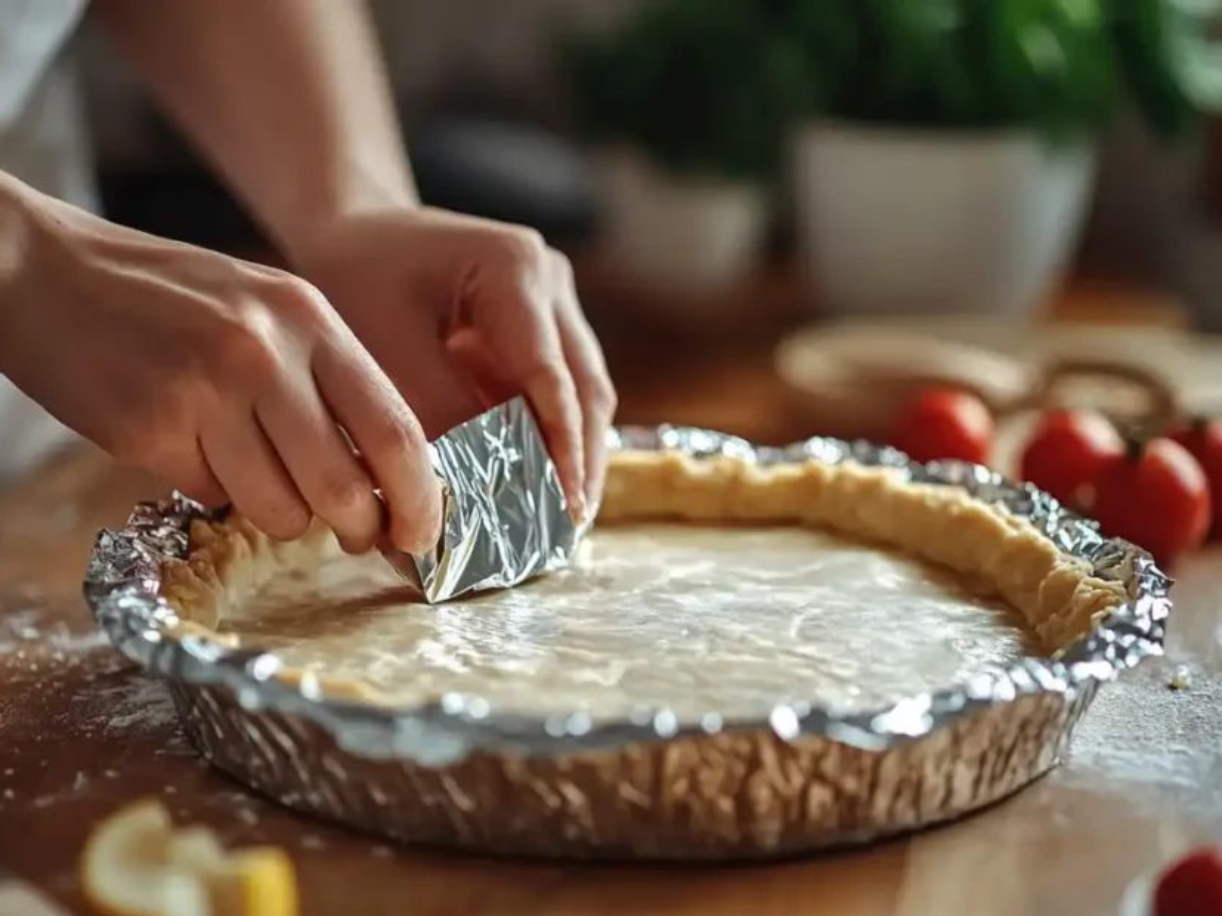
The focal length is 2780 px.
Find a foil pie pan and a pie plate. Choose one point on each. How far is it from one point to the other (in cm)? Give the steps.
Foil pie pan: at (637, 752), depth ≈ 56.7 cm
Pie plate: at (652, 653), depth ≈ 65.8 cm
Gap across the image ≈ 1.6 cm
Depth gap = 65.8 - 56.7 = 9.1 cm
Straight-line distance = sqrt(gap across the image^2 + depth gap^2) = sqrt(1.6^2 + 9.1^2) = 9.2 cm
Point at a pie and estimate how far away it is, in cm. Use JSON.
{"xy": [677, 603], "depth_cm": 69.6}
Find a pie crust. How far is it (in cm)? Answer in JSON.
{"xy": [721, 513], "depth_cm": 77.1}
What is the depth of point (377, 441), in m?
0.63
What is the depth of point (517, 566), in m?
0.71
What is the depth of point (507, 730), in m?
0.57
